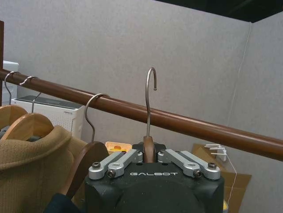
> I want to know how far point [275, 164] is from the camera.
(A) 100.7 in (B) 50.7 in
B
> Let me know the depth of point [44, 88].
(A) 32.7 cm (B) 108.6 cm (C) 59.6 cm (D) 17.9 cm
A
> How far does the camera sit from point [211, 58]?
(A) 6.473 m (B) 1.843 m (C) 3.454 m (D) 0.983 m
B
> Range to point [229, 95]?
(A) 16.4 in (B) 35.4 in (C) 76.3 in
C
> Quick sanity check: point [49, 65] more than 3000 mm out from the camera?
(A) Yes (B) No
B
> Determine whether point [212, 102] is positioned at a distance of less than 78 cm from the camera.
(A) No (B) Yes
A
